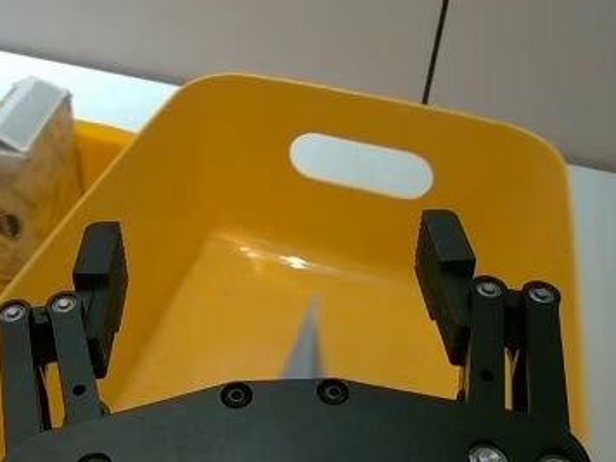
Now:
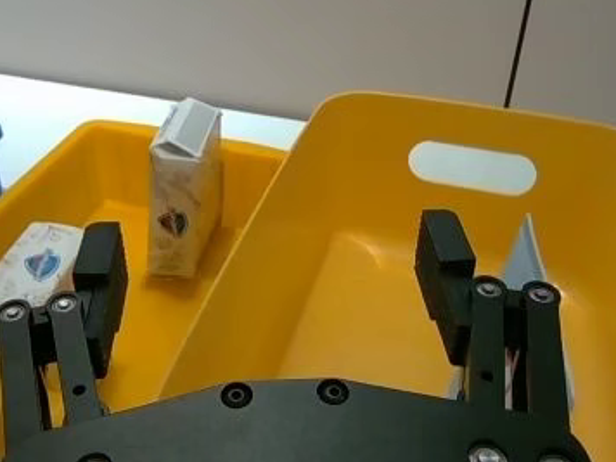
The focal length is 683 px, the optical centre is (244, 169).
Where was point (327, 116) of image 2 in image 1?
[192, 100]
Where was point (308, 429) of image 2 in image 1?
on the gripper
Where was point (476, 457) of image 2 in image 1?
on the gripper
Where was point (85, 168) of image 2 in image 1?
out of view
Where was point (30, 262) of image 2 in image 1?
out of view
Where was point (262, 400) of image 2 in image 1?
on the gripper
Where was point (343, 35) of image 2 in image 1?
out of view
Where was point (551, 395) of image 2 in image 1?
on the gripper
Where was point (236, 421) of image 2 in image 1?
on the gripper
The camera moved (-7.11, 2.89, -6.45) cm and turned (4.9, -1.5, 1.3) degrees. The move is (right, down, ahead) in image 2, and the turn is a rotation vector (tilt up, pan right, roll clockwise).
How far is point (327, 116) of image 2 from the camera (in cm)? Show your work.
Match in image 1: (192, 100)
Lens distortion: small
With the camera's turn undone = (192, 100) rotated by (-4.9, 1.5, -1.3) degrees = (209, 160)
Parallax in x = 209 - 327 = -118 px
Pixels from centre = 209 - 244 = -35 px
Depth = (focal length × move right - pixels from centre × move ahead) / parallax = (683 × (-7.11) - (-35) × (-6.45)) / (-118) = (-4856.13 - 225.75) / (-118) = -5081.88 / (-118) = 43.1 cm
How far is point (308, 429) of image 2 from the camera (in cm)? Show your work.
Match in image 1: it moves with the camera, so can't triangulate
Depth ≈ 11.0 cm
